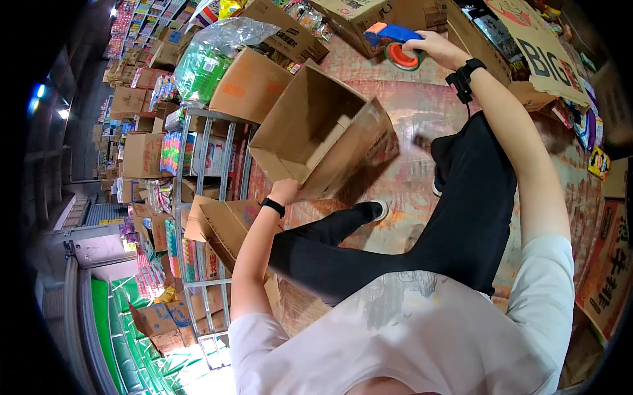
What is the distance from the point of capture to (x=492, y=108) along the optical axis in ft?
0.716

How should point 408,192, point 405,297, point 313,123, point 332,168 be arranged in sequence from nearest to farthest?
1. point 405,297
2. point 332,168
3. point 408,192
4. point 313,123

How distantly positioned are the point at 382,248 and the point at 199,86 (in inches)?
41.09

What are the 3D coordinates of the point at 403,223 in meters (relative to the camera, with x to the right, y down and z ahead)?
(0.315, 0.096, 0.871)

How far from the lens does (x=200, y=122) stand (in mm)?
1007

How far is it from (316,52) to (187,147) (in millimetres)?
992

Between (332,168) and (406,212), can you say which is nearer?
(332,168)

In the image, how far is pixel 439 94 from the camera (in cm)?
74.0

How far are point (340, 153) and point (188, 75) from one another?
681 millimetres

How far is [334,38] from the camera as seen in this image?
930mm

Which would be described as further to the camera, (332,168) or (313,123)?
(313,123)

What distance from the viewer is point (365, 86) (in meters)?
0.899

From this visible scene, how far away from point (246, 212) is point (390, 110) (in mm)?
902

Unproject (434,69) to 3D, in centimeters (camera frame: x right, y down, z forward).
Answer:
(47.5, -62.8, 70.9)

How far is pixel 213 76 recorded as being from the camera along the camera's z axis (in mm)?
522

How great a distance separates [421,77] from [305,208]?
0.916 metres

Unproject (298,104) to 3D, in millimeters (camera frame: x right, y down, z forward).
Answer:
(-141, -397, 747)

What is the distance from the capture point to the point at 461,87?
0.292m

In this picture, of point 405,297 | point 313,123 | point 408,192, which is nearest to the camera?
point 405,297

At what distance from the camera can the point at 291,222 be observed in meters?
1.166

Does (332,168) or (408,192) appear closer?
(332,168)

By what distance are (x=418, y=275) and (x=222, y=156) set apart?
1362 millimetres

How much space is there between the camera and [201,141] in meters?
1.033
